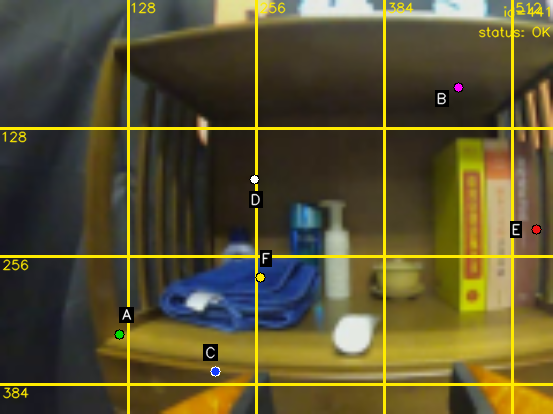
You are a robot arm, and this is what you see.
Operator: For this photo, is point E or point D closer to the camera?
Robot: Point E
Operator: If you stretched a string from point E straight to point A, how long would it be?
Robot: 578 mm
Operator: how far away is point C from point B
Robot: 560 mm
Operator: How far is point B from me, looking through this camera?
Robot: 535 mm
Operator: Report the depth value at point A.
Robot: 421 mm
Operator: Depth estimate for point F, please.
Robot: 505 mm
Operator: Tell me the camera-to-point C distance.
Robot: 345 mm
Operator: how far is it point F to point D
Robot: 285 mm
